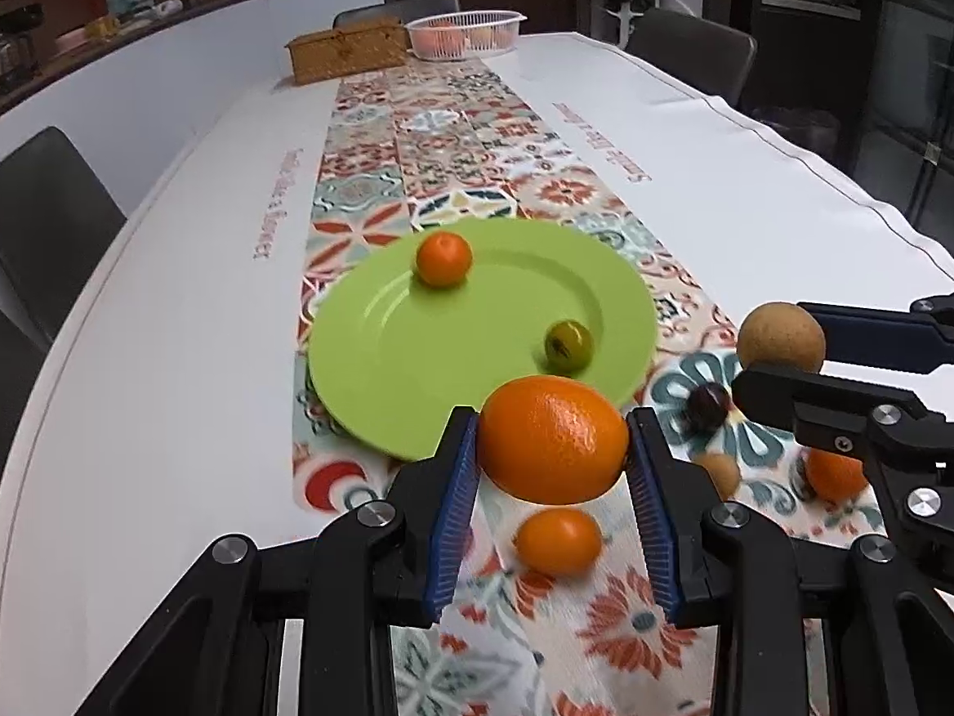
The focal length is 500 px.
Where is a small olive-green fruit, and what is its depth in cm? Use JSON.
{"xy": [567, 345], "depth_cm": 28.3}
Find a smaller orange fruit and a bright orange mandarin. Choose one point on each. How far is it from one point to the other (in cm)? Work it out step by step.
Smaller orange fruit: at (559, 541), depth ≈ 19.4 cm
Bright orange mandarin: at (442, 259), depth ≈ 34.1 cm
Difference in the image plane ≈ 15.0 cm
Depth difference = 34.1 - 19.4 = 14.7 cm
Total distance = √(difference in the image plane² + depth difference²) = √(15.0² + 14.7²) = 21.0 cm
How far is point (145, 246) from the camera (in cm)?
44.4
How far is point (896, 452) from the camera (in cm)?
8.8
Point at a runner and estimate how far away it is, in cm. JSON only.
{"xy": [444, 147], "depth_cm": 58.4}
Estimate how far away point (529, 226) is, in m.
0.393
